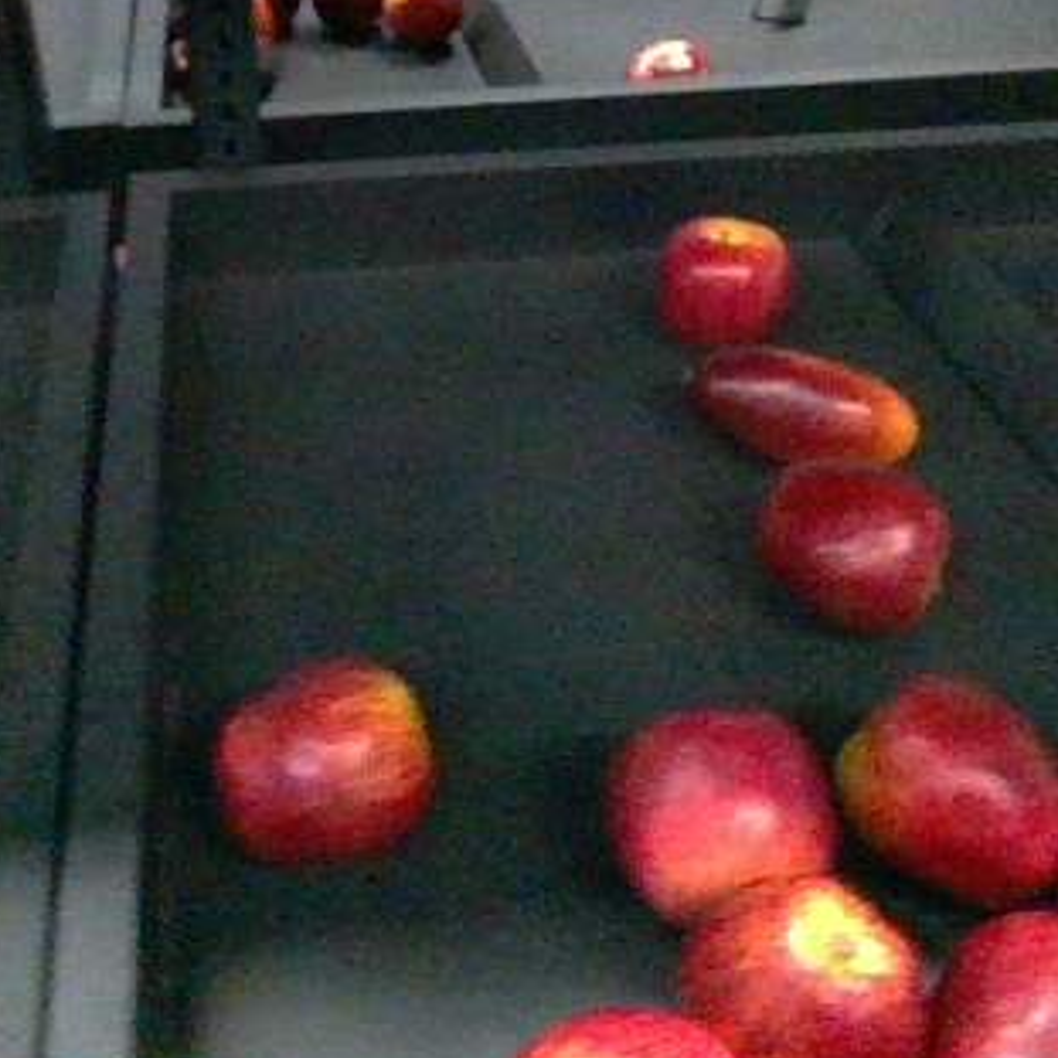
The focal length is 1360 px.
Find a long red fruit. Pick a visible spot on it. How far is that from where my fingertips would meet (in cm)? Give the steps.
Where the fingertips would meet: pixel (515, 664), depth ≈ 10.0 cm
Long red fruit: pixel (804, 409), depth ≈ 75.0 cm
Forward = object depth − fingertip depth = 75.0 − 10.0 = 65.0 cm
Right of the fingertips ≈ 21.1 cm
Down from the fingertips ≈ 0.5 cm
Total distance = √(forward² + right² + down²) = √(65.0² + 21.1² + 0.5²) = 68.3 cm
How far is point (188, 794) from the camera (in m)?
0.58
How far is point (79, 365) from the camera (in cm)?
73.2
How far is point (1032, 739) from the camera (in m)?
0.54
